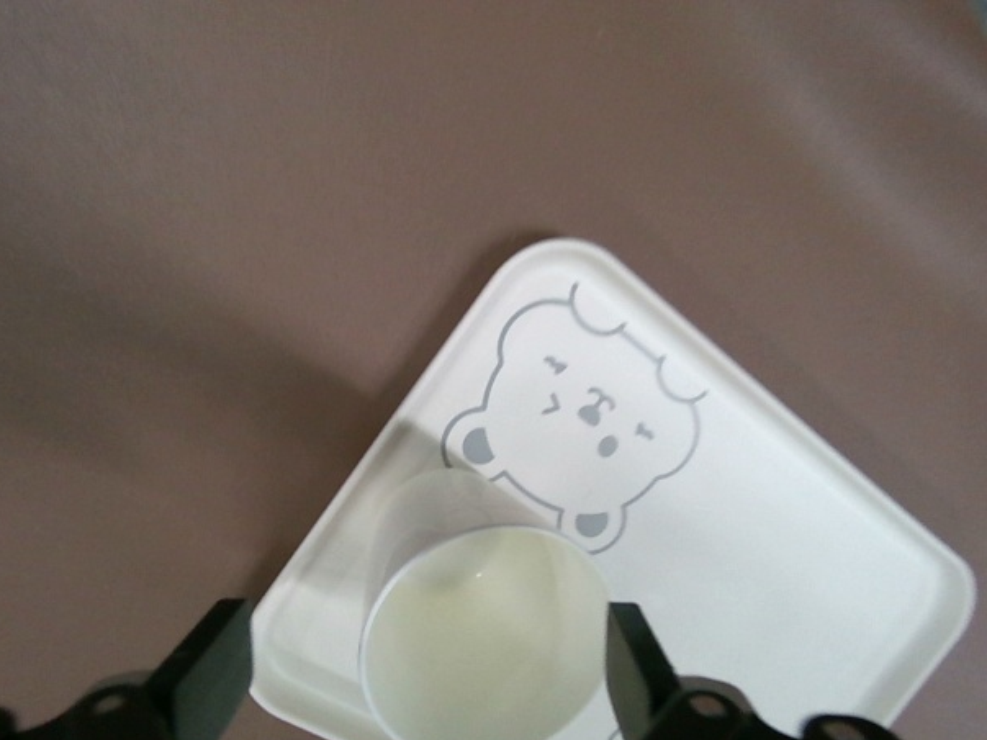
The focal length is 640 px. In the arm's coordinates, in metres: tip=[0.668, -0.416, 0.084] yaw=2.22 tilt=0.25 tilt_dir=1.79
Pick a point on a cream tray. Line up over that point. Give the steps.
Cream tray: at (791, 541)
Spot straight below the gripper: (390, 517)
Error right in the image ~ 0.182 m
Error up in the image ~ -0.029 m
Image right, in the arm's axes = (cos(yaw), sin(yaw)) = (cos(2.22), sin(2.22)) = (-0.605, 0.797)
Image up, in the arm's axes = (-sin(yaw), cos(yaw)) = (-0.797, -0.605)
Move = error right * image right + error up * image up = 0.182 * (-0.605, 0.797) + (-0.029) * (-0.797, -0.605) = (-0.087, 0.163) m
Goal = tip + move = (0.668, -0.416) + (-0.087, 0.163) = (0.581, -0.253) m
Length of the move = sqrt((-0.087)**2 + 0.163**2) = 0.185 m
Lined up before moving (within 0.02 m)? 0.185 >= 0.02, so no
